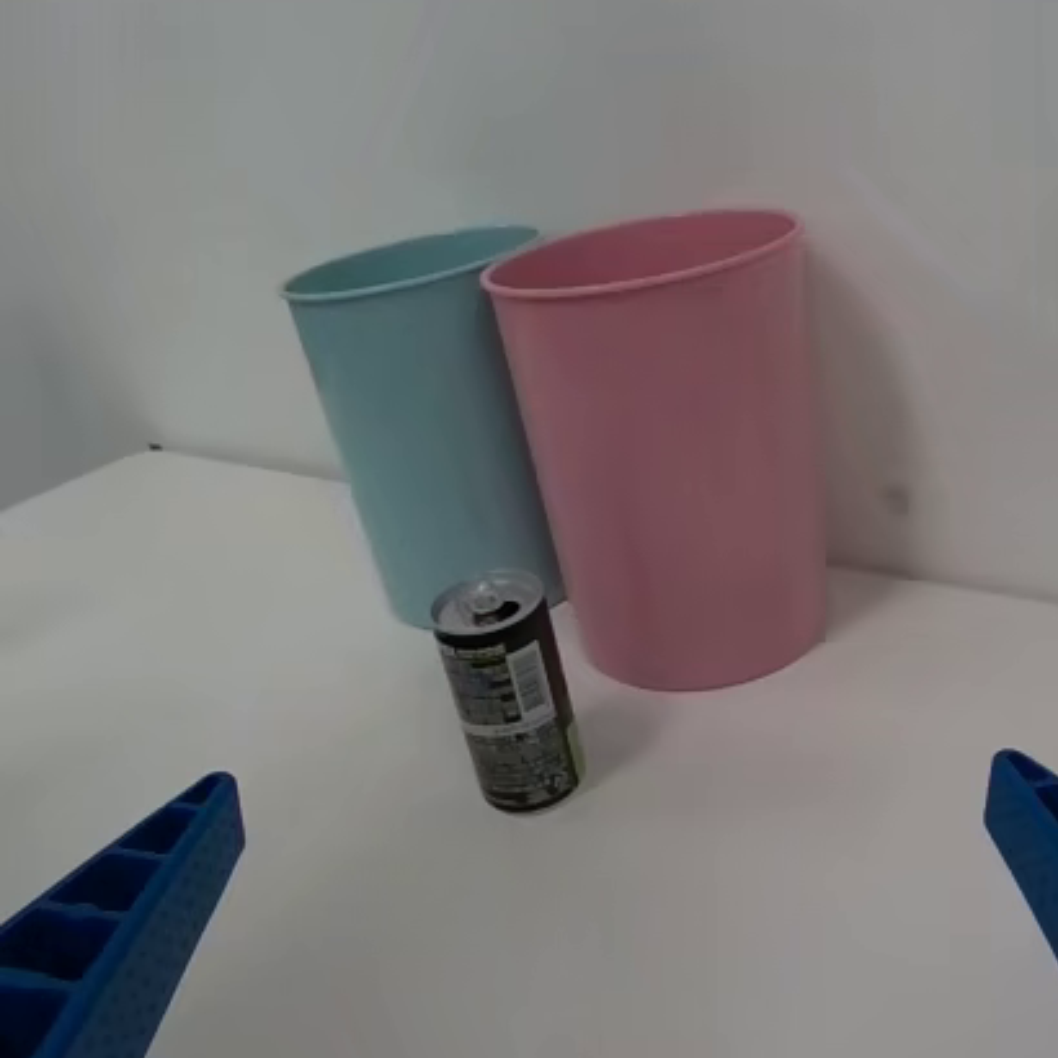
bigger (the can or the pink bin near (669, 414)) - the pink bin
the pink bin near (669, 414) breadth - 14.4 cm
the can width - 4.8 cm
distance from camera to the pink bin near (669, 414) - 47.1 cm
